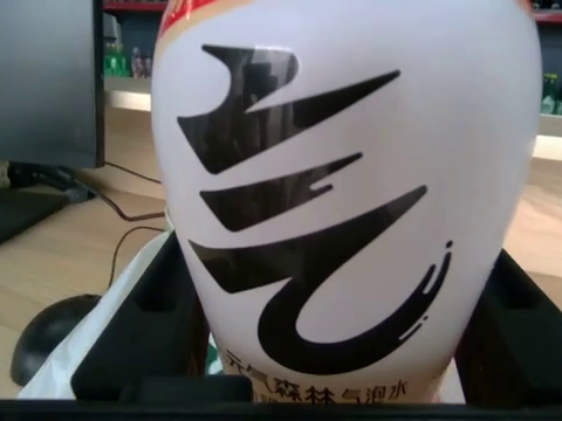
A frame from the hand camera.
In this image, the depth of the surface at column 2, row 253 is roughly 45.1 cm.
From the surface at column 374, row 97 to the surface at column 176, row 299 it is 6.0 cm.
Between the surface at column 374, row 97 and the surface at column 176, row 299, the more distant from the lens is the surface at column 176, row 299.
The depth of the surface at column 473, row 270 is 6.8 cm.
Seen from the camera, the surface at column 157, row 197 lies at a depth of 59.2 cm.
